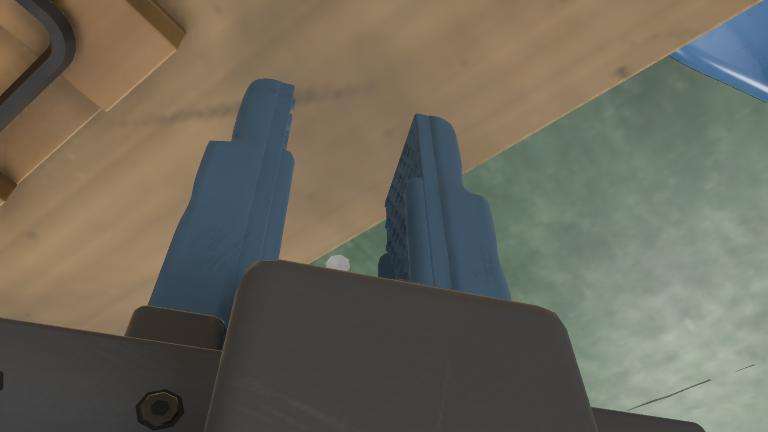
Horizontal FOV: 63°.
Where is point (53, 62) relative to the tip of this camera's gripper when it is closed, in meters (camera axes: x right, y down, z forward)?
(-0.084, -0.026, 0.022)

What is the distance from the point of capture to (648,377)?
5.689 ft

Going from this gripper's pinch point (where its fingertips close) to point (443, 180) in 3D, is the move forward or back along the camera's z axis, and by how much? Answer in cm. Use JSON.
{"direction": "back", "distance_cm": 2.7}

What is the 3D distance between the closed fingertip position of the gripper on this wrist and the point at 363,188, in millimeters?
78

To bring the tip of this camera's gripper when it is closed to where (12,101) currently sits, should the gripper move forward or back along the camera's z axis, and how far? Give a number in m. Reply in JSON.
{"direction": "forward", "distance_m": 0.030}

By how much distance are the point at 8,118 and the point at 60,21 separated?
0.129ft

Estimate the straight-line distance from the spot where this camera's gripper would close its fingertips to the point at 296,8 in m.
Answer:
0.059

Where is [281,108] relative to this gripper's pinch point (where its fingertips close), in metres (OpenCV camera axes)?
(-0.012, -0.006, -0.021)

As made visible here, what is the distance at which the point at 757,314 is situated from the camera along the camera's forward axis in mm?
1578

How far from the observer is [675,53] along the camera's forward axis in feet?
2.775

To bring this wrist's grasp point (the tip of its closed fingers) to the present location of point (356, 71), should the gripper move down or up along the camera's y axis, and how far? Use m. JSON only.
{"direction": "up", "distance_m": 0.030}

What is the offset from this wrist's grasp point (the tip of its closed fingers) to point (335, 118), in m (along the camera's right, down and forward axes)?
(-0.007, -0.016, 0.058)

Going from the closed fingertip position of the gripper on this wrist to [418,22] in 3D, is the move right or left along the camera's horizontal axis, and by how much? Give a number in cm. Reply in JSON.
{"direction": "right", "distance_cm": 2.1}

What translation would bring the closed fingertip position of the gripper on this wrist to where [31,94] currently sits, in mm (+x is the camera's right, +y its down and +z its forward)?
(-94, -18, 29)

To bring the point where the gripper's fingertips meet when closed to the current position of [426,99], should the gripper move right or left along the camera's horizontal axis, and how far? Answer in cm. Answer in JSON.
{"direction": "right", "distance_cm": 2.4}

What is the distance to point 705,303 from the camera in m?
1.549

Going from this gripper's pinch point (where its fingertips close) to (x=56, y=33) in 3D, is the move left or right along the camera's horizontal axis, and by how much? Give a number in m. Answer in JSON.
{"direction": "left", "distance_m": 0.081}

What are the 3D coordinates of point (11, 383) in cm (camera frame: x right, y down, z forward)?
(-3.8, 1.7, 6.3)
